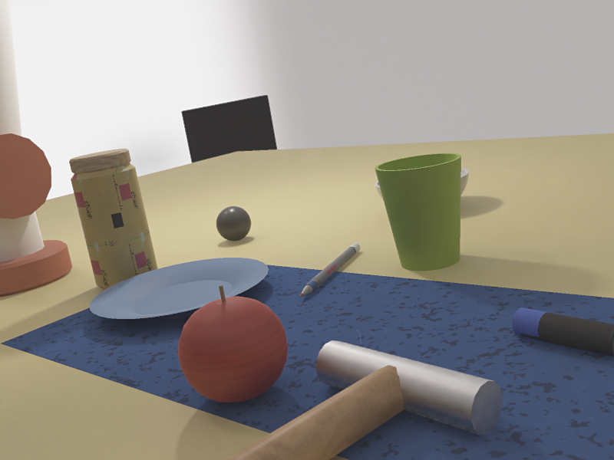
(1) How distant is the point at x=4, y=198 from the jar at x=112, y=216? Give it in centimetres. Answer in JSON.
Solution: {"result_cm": 15.3}
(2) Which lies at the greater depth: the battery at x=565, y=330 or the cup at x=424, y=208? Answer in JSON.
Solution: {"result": "cup"}
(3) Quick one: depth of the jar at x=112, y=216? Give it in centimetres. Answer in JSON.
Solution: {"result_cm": 69.0}
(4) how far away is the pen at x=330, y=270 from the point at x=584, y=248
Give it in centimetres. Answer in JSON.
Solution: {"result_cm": 22.2}
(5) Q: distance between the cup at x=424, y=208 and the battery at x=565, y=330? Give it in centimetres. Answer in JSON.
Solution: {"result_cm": 20.1}
